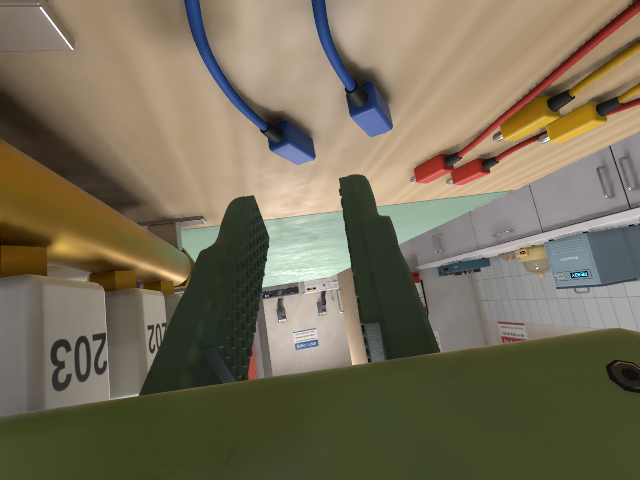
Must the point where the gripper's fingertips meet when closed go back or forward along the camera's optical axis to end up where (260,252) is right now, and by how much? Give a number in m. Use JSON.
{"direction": "back", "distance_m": 0.023}

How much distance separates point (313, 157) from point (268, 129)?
3.5 centimetres

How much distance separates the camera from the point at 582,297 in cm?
202.2

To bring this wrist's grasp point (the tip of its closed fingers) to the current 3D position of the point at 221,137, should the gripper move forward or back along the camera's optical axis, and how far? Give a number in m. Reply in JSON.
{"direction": "forward", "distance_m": 0.024}

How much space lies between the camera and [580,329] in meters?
2.06

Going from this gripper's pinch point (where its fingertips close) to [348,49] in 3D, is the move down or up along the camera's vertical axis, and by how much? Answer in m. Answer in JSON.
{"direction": "up", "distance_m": 0.051}

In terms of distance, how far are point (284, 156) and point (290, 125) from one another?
17 millimetres

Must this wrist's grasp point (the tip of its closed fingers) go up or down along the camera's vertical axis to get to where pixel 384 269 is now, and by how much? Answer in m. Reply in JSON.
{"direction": "down", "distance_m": 0.027}

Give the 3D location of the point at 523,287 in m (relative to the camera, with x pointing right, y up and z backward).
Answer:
(1.519, -0.355, -2.475)

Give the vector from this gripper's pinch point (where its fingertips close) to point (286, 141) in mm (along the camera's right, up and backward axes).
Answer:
(-9, 28, -15)

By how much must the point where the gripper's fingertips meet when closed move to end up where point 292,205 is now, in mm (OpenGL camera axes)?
(-18, 12, -164)

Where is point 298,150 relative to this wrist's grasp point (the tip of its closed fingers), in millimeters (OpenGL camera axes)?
(-3, 26, -24)

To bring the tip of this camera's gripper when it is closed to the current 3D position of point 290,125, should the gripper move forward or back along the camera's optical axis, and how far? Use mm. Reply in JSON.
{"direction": "forward", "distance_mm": 18}

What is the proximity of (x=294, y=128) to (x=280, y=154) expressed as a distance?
0.01 metres

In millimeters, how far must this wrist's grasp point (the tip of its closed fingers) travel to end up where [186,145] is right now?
73

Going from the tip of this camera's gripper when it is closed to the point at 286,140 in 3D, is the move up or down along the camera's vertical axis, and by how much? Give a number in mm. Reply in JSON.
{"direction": "up", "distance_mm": 28}

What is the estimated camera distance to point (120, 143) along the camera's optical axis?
0.16 m

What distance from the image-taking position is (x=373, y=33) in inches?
4.60

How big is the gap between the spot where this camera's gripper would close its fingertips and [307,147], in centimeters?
4.2

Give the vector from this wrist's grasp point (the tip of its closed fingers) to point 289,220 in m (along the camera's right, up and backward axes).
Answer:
(-0.026, 0.002, -0.219)
